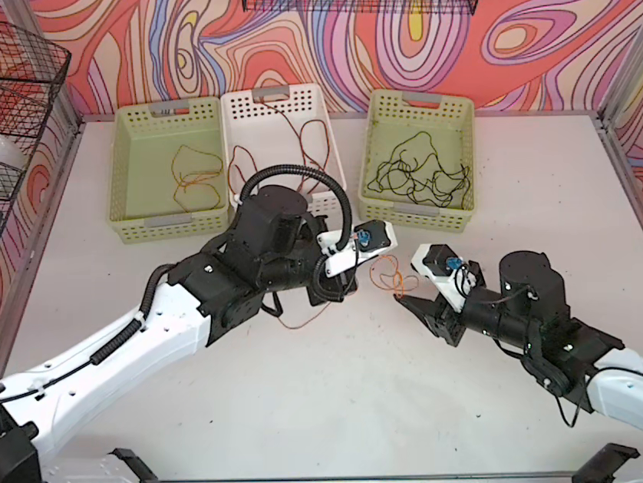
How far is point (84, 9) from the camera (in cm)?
107.0
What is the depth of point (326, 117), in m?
1.13
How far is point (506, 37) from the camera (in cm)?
115.3
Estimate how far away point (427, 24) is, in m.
1.12
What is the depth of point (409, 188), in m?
1.09
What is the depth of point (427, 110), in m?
1.20
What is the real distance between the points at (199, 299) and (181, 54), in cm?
73.9
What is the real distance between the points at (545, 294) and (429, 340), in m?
0.33
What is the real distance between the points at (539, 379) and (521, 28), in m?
0.74
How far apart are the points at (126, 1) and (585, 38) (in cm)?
92.1
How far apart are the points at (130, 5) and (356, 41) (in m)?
0.45
